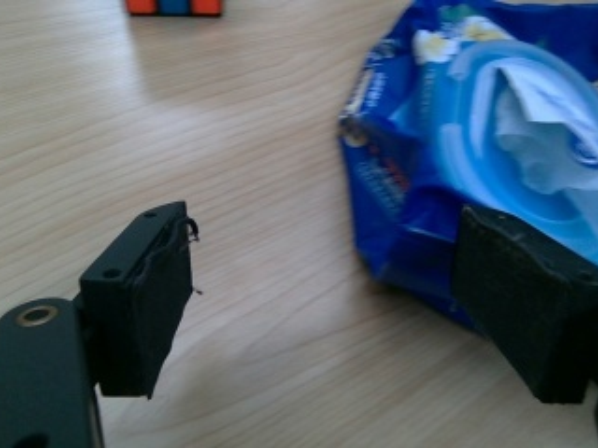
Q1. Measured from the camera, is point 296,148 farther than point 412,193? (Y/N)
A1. Y.

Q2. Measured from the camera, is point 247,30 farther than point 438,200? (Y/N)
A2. Y.

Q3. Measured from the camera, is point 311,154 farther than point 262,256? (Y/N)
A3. Y.

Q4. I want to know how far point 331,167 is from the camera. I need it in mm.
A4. 178

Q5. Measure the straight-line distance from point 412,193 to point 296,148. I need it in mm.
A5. 67

